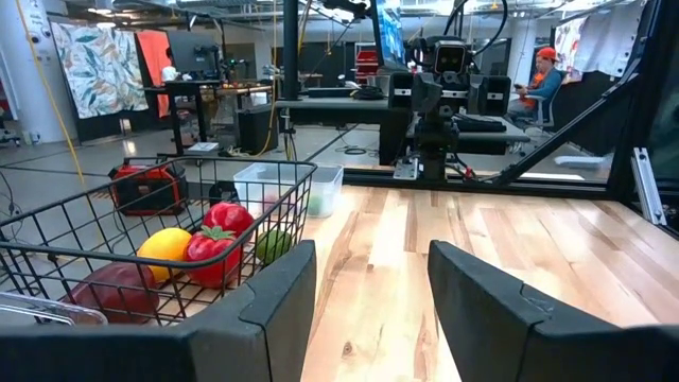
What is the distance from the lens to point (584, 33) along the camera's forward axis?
159.10 inches

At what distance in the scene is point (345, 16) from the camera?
1307mm

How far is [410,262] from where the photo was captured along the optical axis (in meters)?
0.465

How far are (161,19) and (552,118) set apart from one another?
575.6cm

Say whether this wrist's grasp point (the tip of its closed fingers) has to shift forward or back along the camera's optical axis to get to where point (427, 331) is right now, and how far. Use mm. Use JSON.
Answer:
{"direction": "forward", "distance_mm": 233}

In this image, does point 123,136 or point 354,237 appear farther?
point 123,136

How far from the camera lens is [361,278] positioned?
431 mm

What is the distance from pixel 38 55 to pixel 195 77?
118.10 inches

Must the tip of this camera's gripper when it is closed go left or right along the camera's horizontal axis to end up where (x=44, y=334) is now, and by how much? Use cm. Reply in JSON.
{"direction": "left", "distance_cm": 4.1}

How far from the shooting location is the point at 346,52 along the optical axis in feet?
16.278

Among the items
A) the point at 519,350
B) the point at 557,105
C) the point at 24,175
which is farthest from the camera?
the point at 557,105

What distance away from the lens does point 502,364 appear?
0.218ft

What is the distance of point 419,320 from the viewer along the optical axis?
0.358 m

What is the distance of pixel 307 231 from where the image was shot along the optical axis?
1.828 ft

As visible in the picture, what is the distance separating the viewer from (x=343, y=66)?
5.012 meters

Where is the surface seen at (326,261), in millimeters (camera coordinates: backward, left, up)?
(-470, 22, -92)

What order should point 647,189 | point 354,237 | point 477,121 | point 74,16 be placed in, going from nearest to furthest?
point 354,237 < point 647,189 < point 477,121 < point 74,16

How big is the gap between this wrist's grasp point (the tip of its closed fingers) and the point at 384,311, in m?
0.285

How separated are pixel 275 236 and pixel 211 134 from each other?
474.9 cm

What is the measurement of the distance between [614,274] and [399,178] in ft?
1.354

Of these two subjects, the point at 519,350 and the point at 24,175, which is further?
the point at 24,175

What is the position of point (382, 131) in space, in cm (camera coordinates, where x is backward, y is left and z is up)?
(-109.8, -12.7, 20.2)

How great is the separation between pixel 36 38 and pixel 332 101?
5.993 metres

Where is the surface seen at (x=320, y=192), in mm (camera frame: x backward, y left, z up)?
(-602, 38, 3)

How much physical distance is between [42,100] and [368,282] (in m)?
6.392

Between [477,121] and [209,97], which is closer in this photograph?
[477,121]

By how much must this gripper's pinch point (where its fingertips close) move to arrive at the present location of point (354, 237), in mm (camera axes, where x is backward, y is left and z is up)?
(-429, -9, -48)
